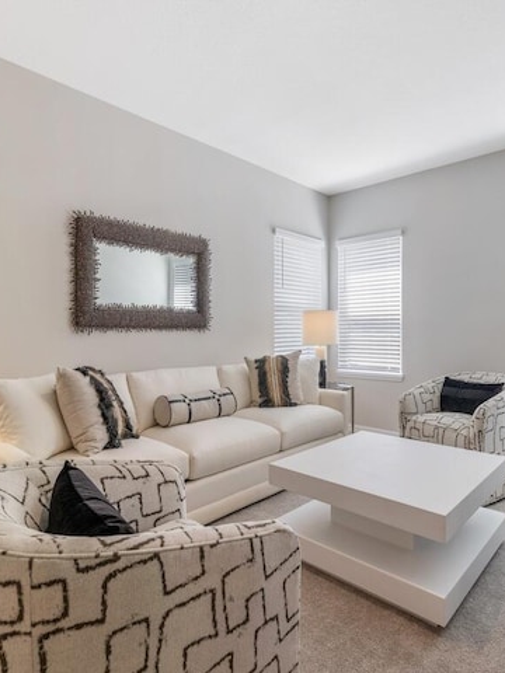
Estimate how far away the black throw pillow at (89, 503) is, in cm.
104.7
